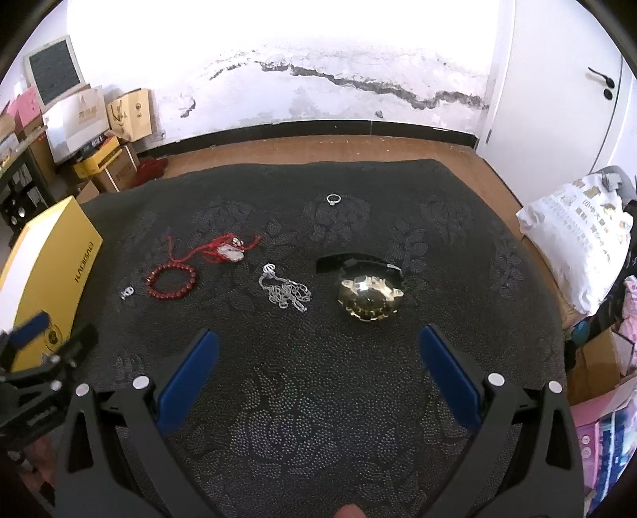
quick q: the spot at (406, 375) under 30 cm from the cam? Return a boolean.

True

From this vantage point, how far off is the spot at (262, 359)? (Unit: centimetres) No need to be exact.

21 cm

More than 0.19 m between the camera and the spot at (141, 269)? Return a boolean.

True

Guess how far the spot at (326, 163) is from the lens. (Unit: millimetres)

400 mm

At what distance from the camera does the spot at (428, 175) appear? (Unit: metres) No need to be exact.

0.38 m

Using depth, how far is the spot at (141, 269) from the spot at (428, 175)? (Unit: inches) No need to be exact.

19 in

